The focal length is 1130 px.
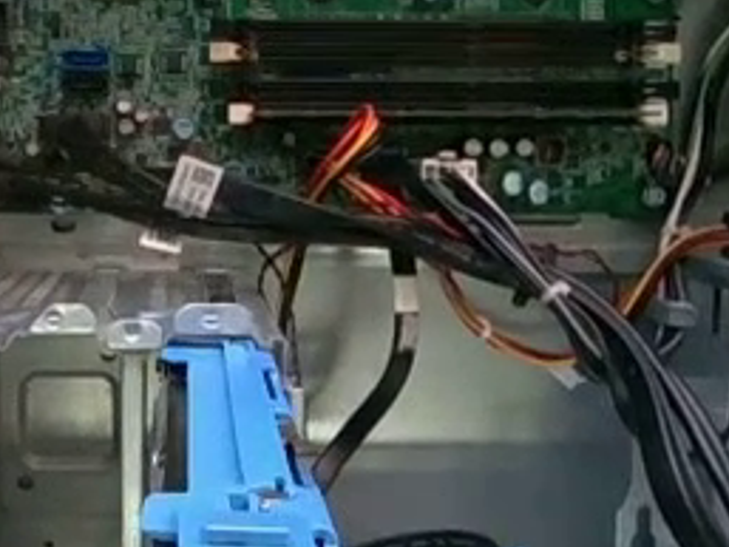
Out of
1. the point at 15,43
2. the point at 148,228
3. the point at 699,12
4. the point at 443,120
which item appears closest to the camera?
the point at 148,228

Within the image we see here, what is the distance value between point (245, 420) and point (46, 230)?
0.753 feet

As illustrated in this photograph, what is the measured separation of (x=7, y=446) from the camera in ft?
1.320

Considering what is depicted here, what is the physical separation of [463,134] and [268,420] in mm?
232

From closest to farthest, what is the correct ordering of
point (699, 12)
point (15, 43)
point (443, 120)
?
point (15, 43) → point (443, 120) → point (699, 12)

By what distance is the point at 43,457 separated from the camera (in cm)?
40.6

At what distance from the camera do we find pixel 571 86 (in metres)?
0.403

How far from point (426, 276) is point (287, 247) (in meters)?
0.091

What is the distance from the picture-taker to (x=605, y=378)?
356 millimetres

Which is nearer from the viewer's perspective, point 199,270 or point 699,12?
point 199,270

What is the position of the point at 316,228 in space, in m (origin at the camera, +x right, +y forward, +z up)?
(-0.014, 0.333, 0.013)

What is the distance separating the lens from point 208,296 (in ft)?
1.057

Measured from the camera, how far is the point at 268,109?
374mm

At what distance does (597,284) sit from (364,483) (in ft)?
0.363

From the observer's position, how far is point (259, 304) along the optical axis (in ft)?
1.073

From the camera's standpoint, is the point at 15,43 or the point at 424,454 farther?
the point at 424,454

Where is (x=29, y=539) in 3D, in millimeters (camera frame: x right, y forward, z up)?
(-122, 408, -98)

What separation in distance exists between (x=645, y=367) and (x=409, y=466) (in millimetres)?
119

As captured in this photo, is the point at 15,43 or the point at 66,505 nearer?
the point at 15,43

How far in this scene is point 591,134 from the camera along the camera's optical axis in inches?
16.29

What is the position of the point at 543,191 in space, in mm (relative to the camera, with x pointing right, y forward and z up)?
(60, 405, 29)

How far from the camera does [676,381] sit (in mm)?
350

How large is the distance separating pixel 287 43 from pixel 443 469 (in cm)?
16.8
